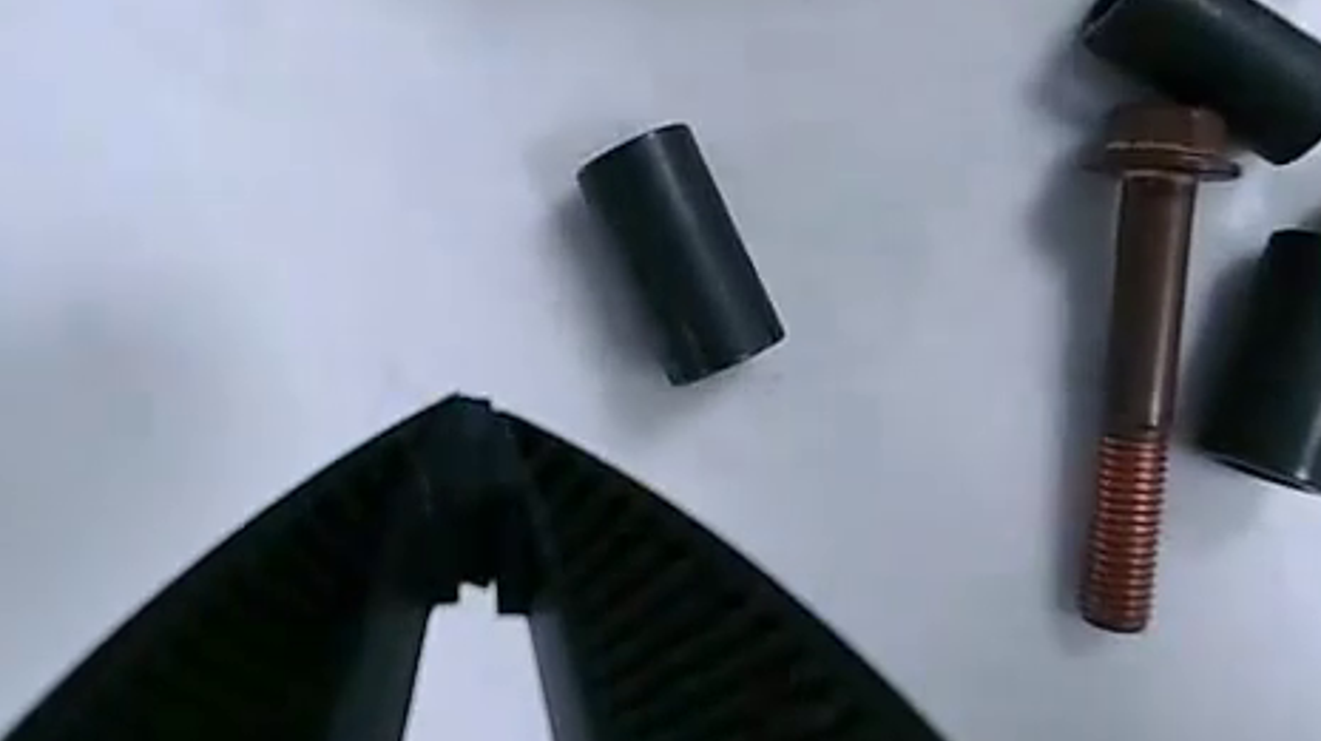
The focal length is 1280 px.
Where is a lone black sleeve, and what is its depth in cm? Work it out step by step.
Location: (683, 256)
Edges: (626, 140), (731, 366)
Span in the image = √((731 - 626)² + (366 - 140)²) = 249 px
Physical span ≈ 3.5 cm
Depth = focal length × physical span / span in the image = 1280 × 3.5 / 249 = 18.0 cm
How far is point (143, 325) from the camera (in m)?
0.194
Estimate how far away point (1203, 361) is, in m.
0.194
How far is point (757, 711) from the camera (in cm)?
9.0
